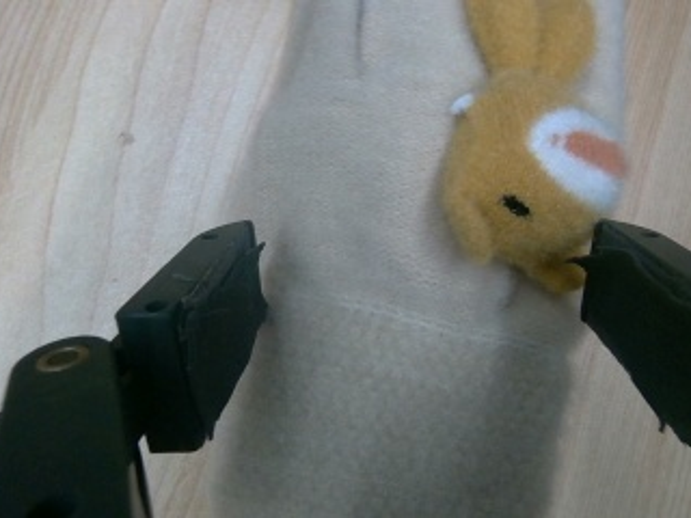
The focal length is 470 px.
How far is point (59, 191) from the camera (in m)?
0.132
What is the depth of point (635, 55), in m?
0.153
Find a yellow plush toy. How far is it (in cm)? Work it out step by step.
Location: (534, 156)
Endpoints: (455, 132), (621, 152)
Span in the image = sqrt((621 - 455)^2 + (152 - 132)^2) = 167 px
Physical span: about 3.0 cm
Distance = focal length * physical span / span in the image = 470 * 3.0 / 167 = 8.4 cm
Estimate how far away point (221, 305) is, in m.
0.080
